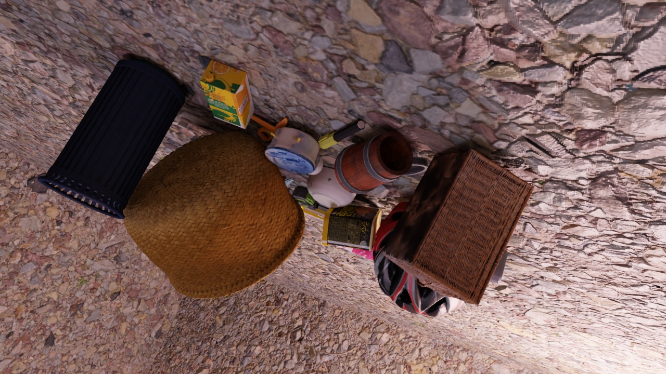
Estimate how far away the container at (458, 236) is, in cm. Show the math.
Edges: (488, 158), (424, 285)
Physical size ≈ 20.1 cm
Size in pixels = √((488 − 424)² + (285 − 158)²) = 142 px
Focal length ≈ 480 px
Distance = focal length × physical size / size in pixels = 480 × 20.1 / 142 = 67.9 cm
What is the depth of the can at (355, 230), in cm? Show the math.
Edges: (324, 219), (379, 227)
Physical size ≈ 11.7 cm
Size in pixels = √((379 − 324)² + (227 − 219)²) = 56 px
Distance = focal length × physical size / size in pixels = 480 × 11.7 / 56 = 100.3 cm
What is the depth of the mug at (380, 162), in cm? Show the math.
Edges: (335, 178), (411, 147)
Physical size ≈ 12.8 cm
Size in pixels = √((411 − 335)² + (178 − 147)²) = 82 px
Distance = focal length × physical size / size in pixels = 480 × 12.8 / 82 = 74.9 cm
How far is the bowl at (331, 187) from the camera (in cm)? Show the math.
Edges: (315, 174), (343, 206)
Physical size ≈ 8.6 cm
Size in pixels = √((343 − 315)² + (206 − 174)²) = 43 px
Distance = focal length × physical size / size in pixels = 480 × 8.6 / 43 = 96.0 cm
